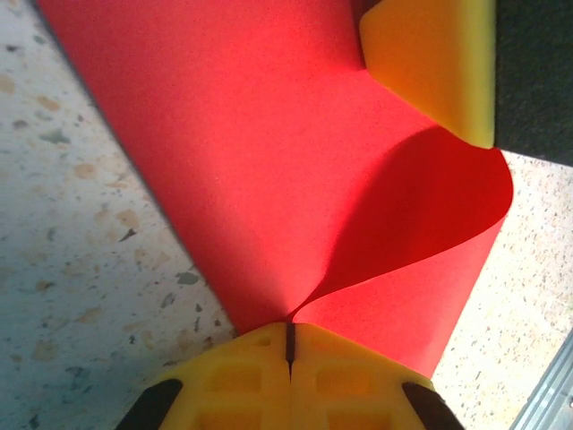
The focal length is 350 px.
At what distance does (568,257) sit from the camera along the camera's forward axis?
23.6cm

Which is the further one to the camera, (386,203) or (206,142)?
(386,203)

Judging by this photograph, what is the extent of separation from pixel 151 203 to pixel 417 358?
0.362ft

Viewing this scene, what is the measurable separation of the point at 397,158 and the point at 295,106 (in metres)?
0.040

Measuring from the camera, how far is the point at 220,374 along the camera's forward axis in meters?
0.070

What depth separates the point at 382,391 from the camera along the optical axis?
0.199 feet

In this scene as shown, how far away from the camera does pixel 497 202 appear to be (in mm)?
107

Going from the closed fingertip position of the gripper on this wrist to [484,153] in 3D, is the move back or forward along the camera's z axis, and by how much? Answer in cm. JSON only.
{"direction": "forward", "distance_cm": 1.8}

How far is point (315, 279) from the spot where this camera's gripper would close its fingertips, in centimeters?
1.8

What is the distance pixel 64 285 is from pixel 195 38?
51mm

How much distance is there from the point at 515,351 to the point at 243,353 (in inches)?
8.55

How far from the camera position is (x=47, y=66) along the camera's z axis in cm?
5.4

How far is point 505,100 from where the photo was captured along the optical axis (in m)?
0.061

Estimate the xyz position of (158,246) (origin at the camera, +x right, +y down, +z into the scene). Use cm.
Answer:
(-2.6, 0.7, 7.1)

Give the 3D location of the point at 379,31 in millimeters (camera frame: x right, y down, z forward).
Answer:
(21, -41, 78)

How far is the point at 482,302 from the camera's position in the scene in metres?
0.169

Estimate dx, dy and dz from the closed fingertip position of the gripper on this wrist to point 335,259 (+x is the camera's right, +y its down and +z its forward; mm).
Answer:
(13, -22, 6)

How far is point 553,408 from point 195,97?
1.320ft

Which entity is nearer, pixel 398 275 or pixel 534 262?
pixel 398 275

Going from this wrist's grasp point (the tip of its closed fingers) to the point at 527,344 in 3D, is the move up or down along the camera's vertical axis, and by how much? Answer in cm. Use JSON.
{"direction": "down", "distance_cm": 5.2}

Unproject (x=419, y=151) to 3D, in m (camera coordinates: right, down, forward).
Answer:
(0.042, -0.020, 0.109)

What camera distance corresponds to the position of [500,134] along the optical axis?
6.5cm

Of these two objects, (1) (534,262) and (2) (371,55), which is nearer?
(2) (371,55)

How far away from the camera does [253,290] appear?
8.4 cm

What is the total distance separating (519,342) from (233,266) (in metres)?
0.222

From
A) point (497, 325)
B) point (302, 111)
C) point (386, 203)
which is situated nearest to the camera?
point (302, 111)

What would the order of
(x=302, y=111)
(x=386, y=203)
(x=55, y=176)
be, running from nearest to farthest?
(x=55, y=176), (x=302, y=111), (x=386, y=203)
